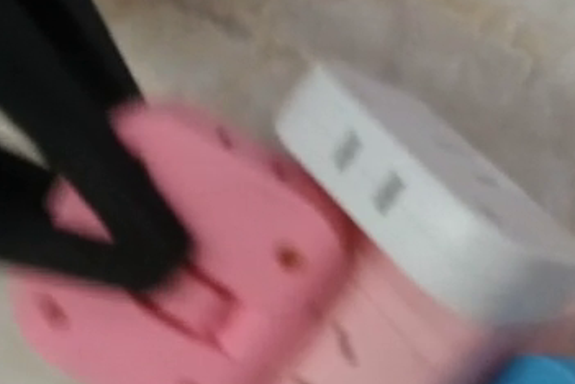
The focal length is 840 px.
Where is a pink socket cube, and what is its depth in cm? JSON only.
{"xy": [181, 352], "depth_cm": 16.7}
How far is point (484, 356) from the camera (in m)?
0.160
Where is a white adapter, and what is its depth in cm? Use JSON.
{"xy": [464, 232], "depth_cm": 14.1}
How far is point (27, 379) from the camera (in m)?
0.272
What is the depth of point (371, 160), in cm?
15.1
